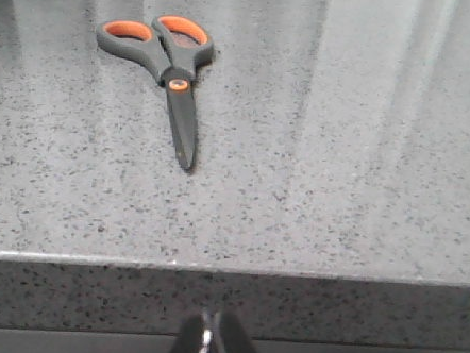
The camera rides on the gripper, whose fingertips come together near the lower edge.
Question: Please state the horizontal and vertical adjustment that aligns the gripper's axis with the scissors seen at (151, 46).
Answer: Move 3.6 centimetres to the left and 5.1 centimetres up.

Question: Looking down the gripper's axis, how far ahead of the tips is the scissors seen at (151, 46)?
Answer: About 26.4 centimetres, forward only.

